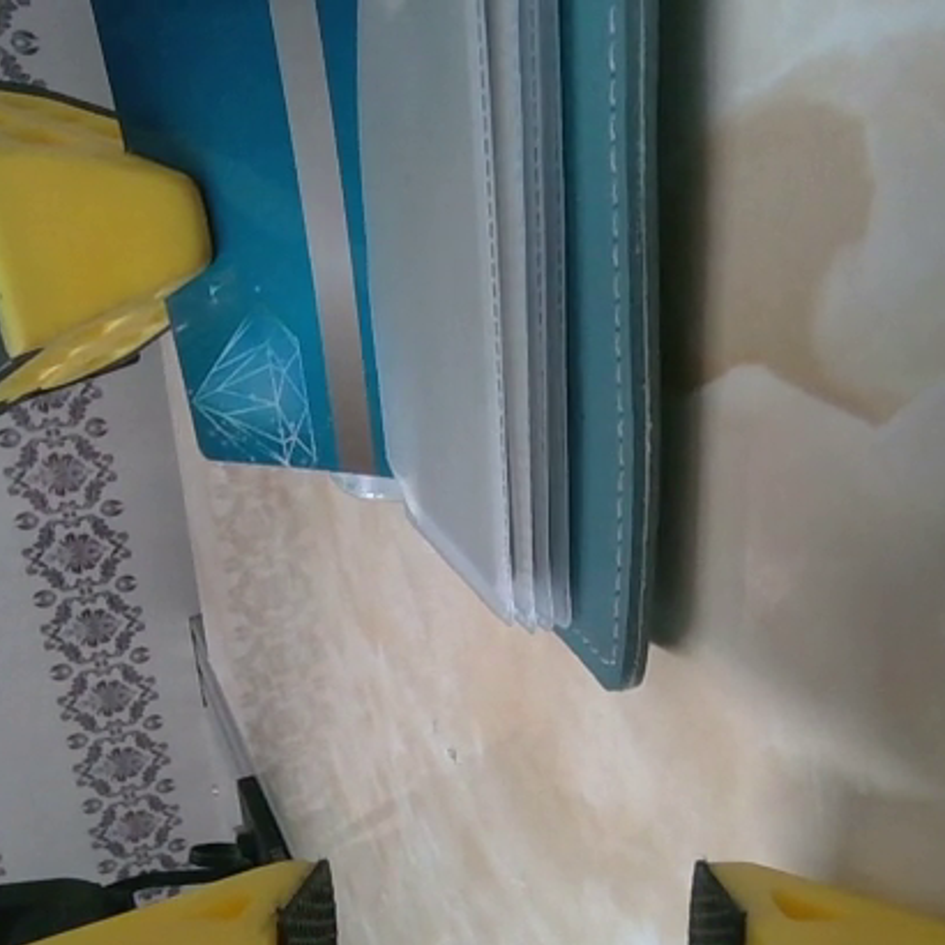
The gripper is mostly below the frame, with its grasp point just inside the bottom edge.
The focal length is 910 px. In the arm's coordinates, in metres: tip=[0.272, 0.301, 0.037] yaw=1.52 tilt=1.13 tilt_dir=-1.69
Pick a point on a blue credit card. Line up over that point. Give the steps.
Blue credit card: at (236, 91)
Where the gripper would land: (736, 828)
Error right in the image ≈ -0.096 m
Error up in the image ≈ 0.082 m
Image right, in the arm's axes = (cos(yaw), sin(yaw)) = (cos(1.52), sin(1.52)) = (0.051, 0.999)
Image up, in the arm's axes = (-sin(yaw), cos(yaw)) = (-0.999, 0.051)
Move = error right · image right + error up · image up = -0.096 · (0.051, 0.999) + 0.082 · (-0.999, 0.051) = (-0.087, -0.092) m
Goal = tip + move = (0.272, 0.301) + (-0.087, -0.092) = (0.185, 0.209) m
Distance to move = √((-0.087)² + (-0.092)²) = 0.127 m
Already lined up (within 0.02 m)? 0.127 ≥ 0.02, so no
